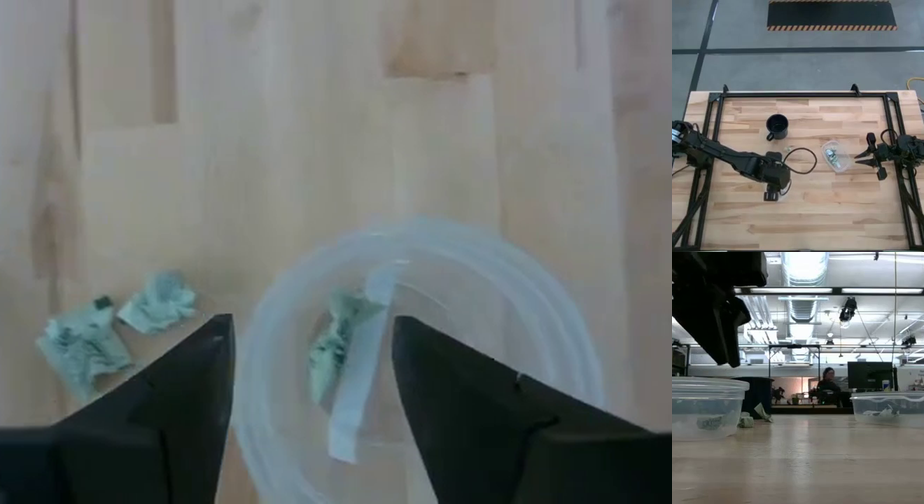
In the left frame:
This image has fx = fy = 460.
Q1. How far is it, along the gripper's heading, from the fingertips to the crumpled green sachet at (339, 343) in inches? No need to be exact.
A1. approximately 3 inches

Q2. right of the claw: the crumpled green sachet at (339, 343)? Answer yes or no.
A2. yes

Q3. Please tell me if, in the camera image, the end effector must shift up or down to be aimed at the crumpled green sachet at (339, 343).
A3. down

